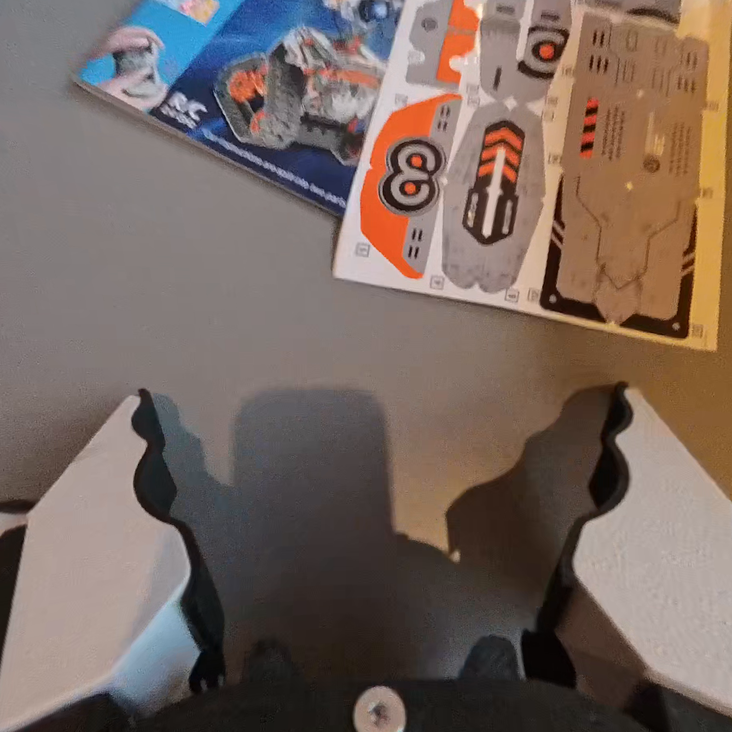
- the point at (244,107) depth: 18.1 centimetres
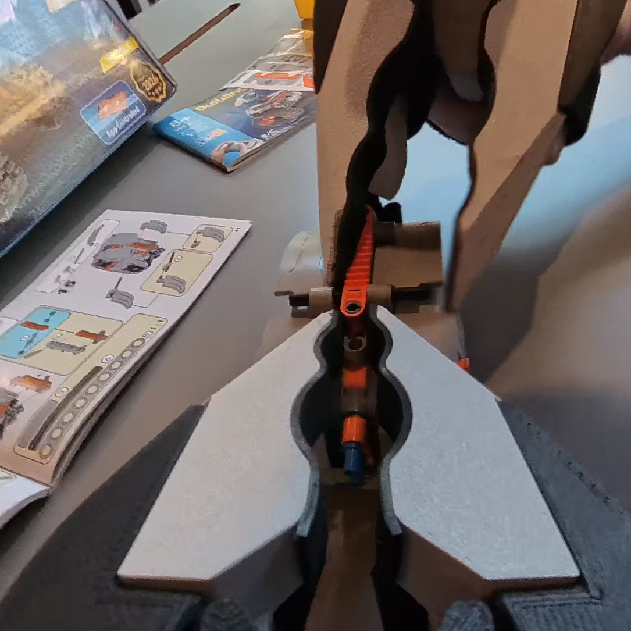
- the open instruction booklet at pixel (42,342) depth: 27.4 centimetres
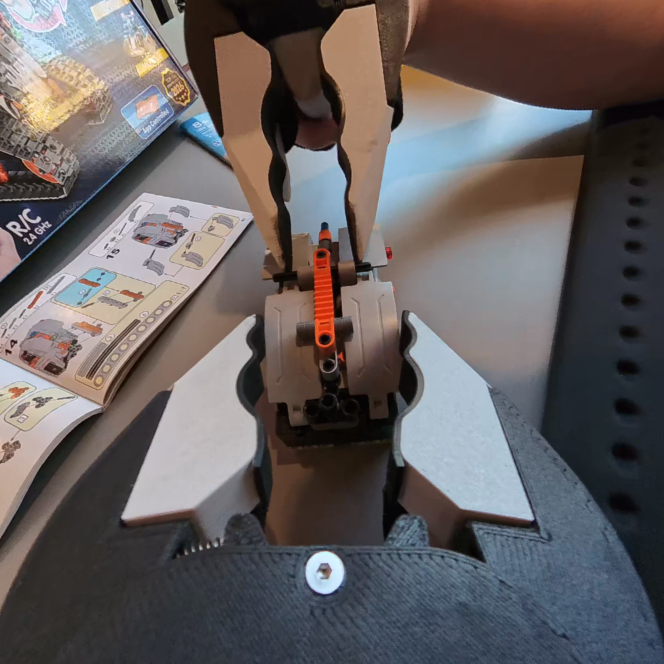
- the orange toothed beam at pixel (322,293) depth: 14.6 centimetres
